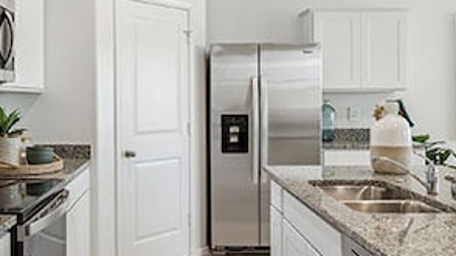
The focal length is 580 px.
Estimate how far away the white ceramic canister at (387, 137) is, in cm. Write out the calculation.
Endpoints: (390, 99), (390, 175)
Real size ~ 36.7 cm
Apparent size = 175 - 99 = 76 px
Distance from the camera = focal length * real size / apparent size = 580 * 36.7 / 76 = 280.1 cm
